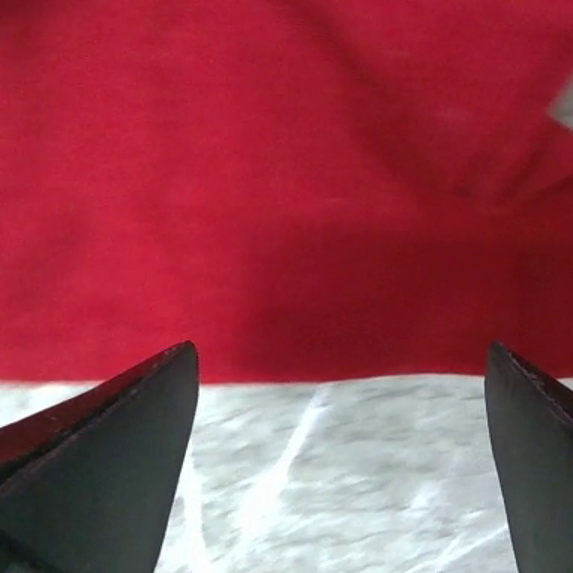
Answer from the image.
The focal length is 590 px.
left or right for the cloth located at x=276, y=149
Left
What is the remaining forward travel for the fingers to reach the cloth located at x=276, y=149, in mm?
50 millimeters
